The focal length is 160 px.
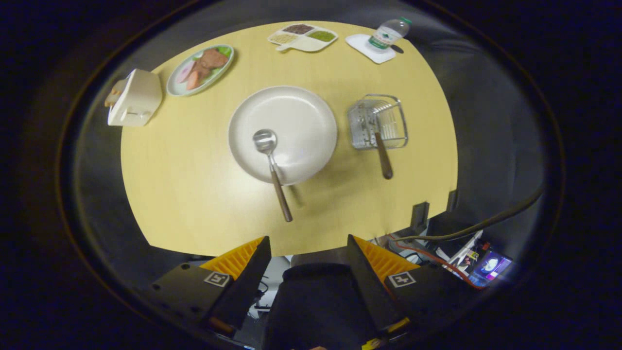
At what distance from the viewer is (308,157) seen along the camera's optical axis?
306 millimetres

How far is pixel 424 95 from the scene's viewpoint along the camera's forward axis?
324mm

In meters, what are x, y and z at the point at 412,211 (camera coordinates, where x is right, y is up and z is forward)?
(0.272, -0.094, 0.371)

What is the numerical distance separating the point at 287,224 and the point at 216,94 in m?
0.39

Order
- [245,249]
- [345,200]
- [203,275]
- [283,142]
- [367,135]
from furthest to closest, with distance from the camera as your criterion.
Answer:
1. [345,200]
2. [283,142]
3. [367,135]
4. [245,249]
5. [203,275]

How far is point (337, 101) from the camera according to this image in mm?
303

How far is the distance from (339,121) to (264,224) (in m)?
0.30

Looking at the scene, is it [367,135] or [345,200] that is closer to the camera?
[367,135]

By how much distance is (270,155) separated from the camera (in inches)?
11.72

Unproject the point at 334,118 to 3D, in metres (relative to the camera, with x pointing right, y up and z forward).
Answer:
(0.038, 0.136, 0.276)

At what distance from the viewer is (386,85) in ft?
1.01

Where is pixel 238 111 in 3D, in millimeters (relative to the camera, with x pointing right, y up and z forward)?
(-144, 155, 253)

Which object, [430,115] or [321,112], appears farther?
[430,115]

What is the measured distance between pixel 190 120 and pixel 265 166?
244 millimetres

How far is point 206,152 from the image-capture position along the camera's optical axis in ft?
0.94

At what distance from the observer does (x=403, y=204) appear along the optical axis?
36.6 centimetres

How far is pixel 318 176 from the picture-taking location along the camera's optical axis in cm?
32.8

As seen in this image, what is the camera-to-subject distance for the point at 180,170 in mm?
286

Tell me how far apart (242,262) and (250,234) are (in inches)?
10.50

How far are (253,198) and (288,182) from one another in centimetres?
9.3

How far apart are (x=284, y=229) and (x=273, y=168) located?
161 millimetres

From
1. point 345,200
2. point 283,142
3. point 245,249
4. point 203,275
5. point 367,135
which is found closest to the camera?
point 203,275

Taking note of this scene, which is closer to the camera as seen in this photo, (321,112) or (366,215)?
(321,112)
